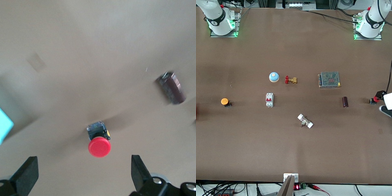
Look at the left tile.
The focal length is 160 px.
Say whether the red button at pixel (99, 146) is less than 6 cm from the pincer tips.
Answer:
No.
